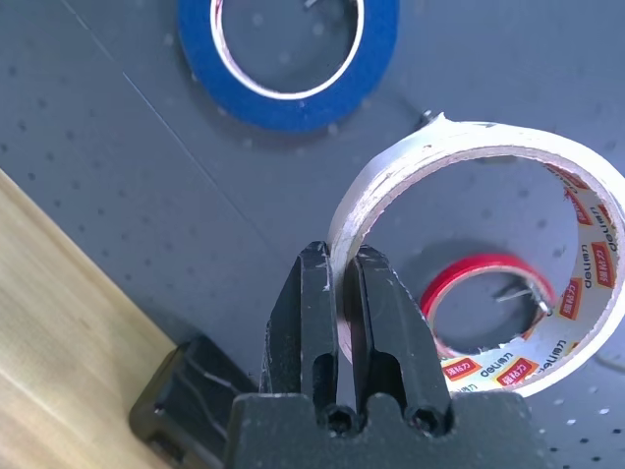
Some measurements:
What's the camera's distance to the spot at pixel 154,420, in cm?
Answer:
23.9 centimeters
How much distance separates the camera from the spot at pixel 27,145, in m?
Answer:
0.259 meters
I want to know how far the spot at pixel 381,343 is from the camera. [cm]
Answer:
8.0 centimeters
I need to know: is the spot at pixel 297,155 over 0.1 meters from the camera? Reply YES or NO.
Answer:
YES
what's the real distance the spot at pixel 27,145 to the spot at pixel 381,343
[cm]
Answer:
28.7 centimeters
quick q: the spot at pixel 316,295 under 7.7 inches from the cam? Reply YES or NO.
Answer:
YES
